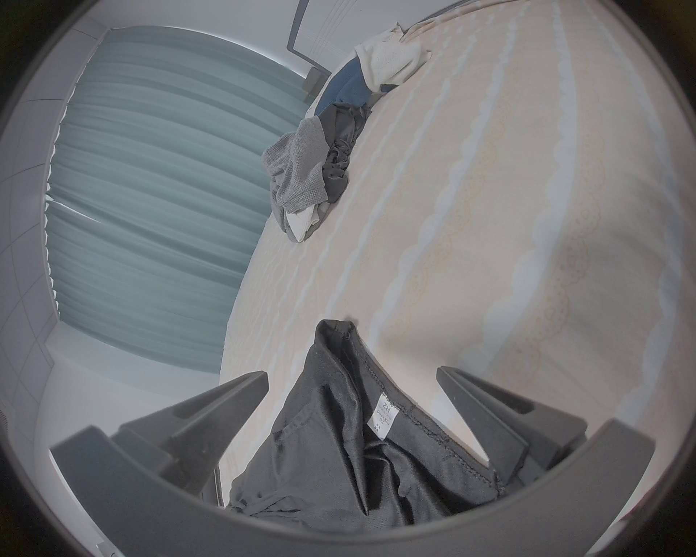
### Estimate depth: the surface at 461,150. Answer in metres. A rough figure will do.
approximately 0.12 metres

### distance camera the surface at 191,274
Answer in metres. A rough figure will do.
approximately 1.39 metres

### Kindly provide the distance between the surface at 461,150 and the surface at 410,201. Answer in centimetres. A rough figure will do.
approximately 6 centimetres

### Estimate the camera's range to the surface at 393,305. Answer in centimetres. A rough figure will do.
approximately 14 centimetres

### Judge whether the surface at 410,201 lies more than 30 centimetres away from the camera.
no

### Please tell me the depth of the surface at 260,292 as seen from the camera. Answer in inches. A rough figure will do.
approximately 22 inches

